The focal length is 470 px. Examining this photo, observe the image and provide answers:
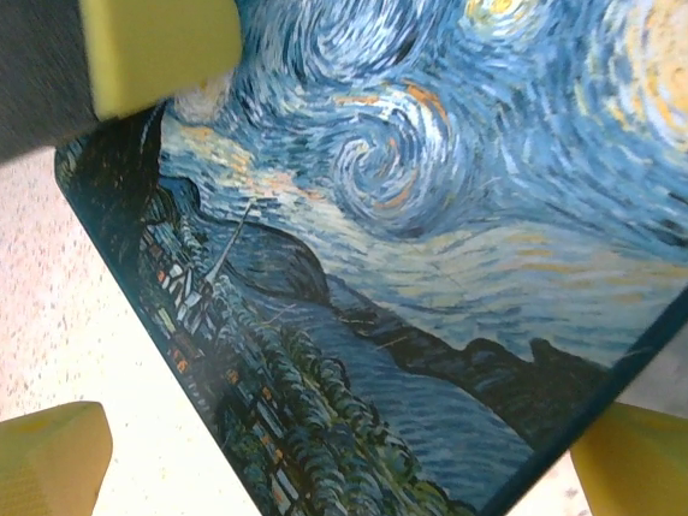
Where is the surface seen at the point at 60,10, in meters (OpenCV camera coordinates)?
(-0.045, -0.039, 0.071)

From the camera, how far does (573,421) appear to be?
0.07 meters

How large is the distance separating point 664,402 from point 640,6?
0.324ft

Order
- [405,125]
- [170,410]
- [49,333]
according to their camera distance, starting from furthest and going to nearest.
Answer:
[49,333], [170,410], [405,125]

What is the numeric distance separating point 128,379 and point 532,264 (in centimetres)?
22.8

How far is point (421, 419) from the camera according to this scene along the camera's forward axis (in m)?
0.08

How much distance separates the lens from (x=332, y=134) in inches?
3.71

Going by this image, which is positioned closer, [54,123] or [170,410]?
[54,123]

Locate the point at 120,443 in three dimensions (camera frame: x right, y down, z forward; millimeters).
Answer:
(-115, 95, 238)

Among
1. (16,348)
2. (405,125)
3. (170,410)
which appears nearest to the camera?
(405,125)

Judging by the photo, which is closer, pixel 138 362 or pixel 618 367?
pixel 618 367

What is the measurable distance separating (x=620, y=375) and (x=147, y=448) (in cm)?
22.4

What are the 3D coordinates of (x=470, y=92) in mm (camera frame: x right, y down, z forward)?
(21, -28, 80)

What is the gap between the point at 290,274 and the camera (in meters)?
0.10

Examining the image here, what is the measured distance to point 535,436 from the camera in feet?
0.23

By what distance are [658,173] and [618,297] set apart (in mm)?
17

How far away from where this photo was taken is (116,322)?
25.4 centimetres

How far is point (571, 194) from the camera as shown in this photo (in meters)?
0.07

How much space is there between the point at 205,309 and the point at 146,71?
0.171 ft

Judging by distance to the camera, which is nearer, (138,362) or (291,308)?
(291,308)

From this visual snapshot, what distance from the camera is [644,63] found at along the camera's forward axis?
65mm

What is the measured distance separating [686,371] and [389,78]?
0.340 feet

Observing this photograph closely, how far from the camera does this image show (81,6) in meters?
0.07
